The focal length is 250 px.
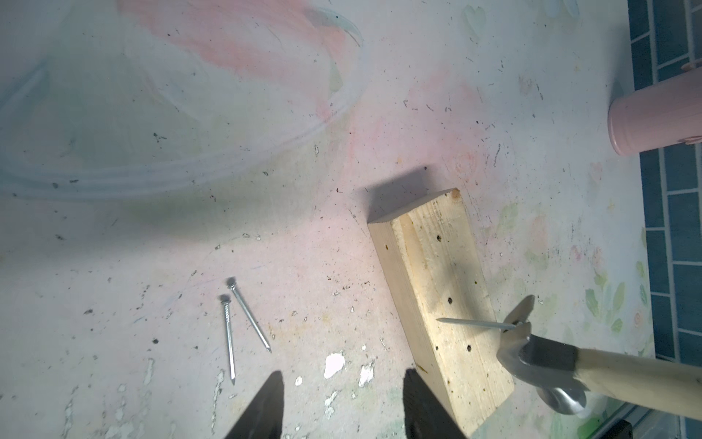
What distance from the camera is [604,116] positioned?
0.398m

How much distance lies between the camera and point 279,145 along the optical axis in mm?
196

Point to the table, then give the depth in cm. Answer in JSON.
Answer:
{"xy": [151, 266], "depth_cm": 16.4}

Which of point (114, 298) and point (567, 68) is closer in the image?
point (114, 298)

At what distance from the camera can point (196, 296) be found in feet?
0.571

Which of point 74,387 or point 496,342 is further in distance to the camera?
point 496,342

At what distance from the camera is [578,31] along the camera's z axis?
1.212 feet

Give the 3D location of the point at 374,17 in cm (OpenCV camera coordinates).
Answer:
(3.0, -19.1, 23.1)

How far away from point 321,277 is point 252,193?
0.276 feet

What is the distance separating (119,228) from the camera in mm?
158

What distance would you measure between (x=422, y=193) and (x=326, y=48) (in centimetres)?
15.2

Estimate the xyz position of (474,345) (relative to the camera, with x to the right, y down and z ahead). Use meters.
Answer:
(0.120, 0.094, 0.224)

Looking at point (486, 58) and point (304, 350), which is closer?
point (304, 350)

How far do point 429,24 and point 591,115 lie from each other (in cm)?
32.4

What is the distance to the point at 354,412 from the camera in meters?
0.221

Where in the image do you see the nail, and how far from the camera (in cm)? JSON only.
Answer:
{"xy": [474, 323], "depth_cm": 21.7}

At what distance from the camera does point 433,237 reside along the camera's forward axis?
20.6cm

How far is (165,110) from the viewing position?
167mm

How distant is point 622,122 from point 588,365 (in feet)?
1.337
